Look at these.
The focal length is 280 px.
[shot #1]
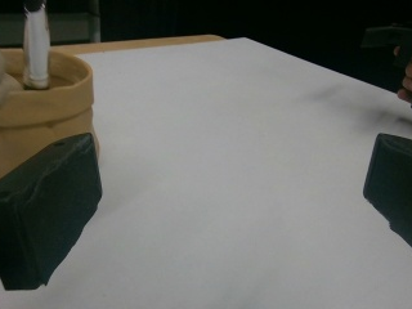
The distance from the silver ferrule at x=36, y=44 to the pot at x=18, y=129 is 4.7 cm.
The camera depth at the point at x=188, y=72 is 43.4 cm.
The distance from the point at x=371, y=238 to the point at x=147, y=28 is 278.1 cm.
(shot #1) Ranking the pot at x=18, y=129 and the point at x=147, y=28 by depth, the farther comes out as the point at x=147, y=28.
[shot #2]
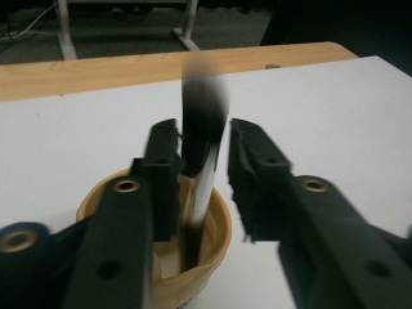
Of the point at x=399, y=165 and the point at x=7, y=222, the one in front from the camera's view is the point at x=7, y=222.
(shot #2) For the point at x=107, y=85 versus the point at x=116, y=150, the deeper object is the point at x=107, y=85.
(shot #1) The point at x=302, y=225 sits 21.0 cm from the camera.
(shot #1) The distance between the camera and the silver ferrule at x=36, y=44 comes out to 13.5 cm.
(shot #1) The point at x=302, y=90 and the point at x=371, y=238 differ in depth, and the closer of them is the point at x=371, y=238.
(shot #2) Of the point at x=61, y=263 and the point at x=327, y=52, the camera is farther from the point at x=327, y=52.
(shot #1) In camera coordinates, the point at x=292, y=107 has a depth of 39.9 cm.
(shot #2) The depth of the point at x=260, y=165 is 8.2 cm.
